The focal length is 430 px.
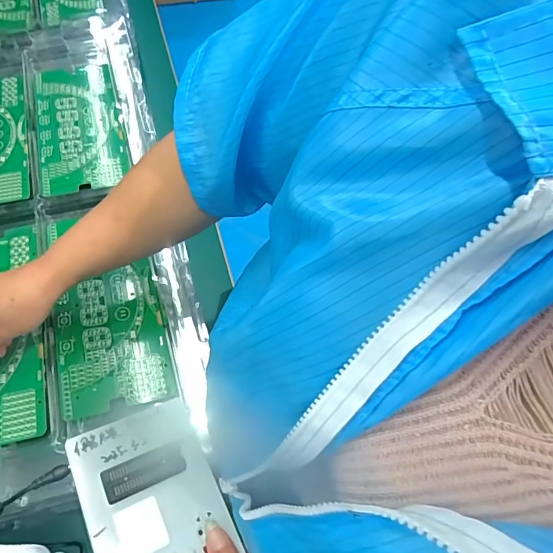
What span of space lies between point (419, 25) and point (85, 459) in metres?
0.353

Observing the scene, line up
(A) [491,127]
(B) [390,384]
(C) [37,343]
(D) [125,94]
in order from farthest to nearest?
1. (D) [125,94]
2. (C) [37,343]
3. (B) [390,384]
4. (A) [491,127]

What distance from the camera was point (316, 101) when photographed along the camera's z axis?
0.255 m

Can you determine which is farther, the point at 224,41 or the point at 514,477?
the point at 224,41

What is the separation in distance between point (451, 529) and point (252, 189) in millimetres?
257

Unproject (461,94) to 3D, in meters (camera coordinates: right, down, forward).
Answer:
(0.069, -0.072, 0.186)

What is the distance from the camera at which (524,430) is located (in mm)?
192

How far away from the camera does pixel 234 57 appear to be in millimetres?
300

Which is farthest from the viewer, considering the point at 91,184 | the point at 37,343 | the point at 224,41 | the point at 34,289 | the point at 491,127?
the point at 91,184

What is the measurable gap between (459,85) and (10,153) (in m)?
0.536

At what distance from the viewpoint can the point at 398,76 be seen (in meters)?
0.192

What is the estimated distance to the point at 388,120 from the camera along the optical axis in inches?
7.75

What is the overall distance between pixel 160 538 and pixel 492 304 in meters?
0.288

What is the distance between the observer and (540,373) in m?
0.193

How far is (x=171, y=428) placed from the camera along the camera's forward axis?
36.6cm

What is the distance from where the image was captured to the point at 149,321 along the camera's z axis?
1.465ft

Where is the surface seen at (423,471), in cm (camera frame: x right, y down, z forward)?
(5.9, 8.4, 20.4)

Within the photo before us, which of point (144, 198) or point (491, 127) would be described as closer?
point (491, 127)

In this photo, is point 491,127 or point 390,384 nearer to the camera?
point 491,127

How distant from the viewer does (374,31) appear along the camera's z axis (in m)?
0.213

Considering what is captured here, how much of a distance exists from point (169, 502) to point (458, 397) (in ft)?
0.809

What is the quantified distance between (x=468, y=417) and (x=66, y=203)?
0.471m

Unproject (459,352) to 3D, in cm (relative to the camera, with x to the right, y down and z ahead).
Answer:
(7.0, 3.0, 19.2)
